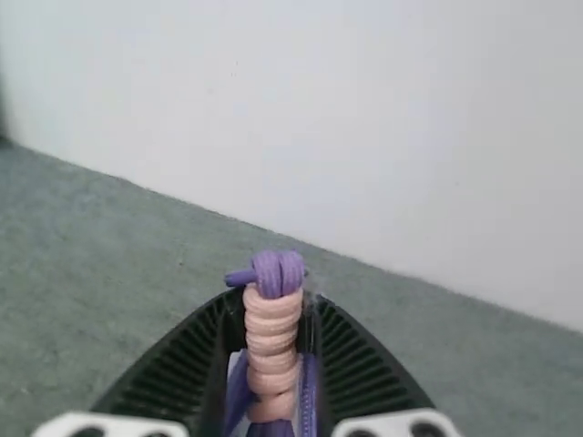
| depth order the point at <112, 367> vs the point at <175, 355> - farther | The point at <112, 367> |
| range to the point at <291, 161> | 481 mm |
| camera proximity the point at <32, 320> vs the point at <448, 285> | The point at <32, 320> |
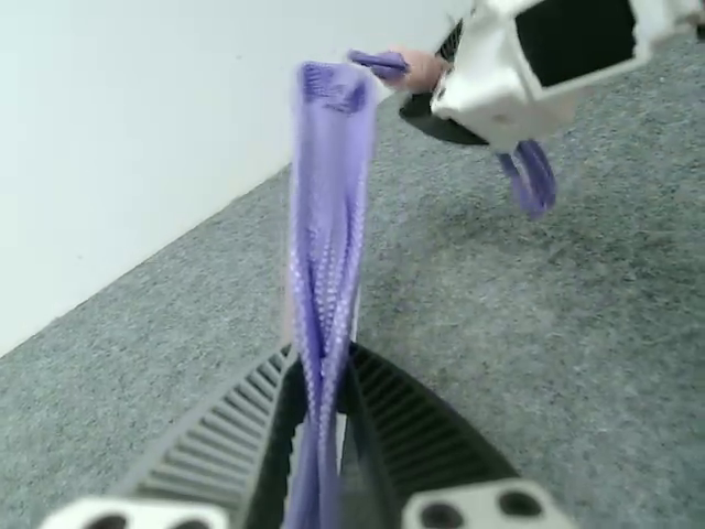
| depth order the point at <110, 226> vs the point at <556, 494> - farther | The point at <110, 226> |
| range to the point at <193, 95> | 494 mm |
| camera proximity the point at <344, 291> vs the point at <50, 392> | The point at <344, 291> |
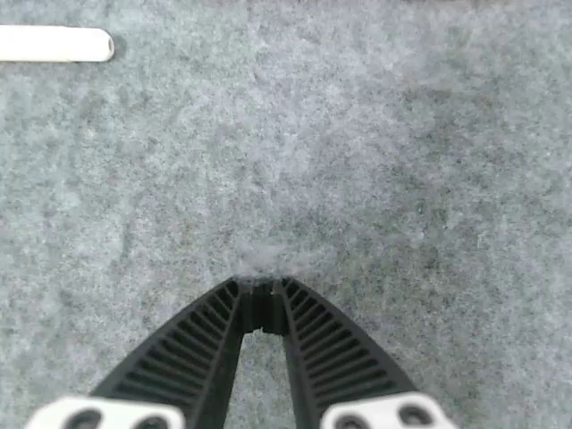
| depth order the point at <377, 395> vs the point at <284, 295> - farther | The point at <284, 295> |
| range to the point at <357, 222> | 148 mm |
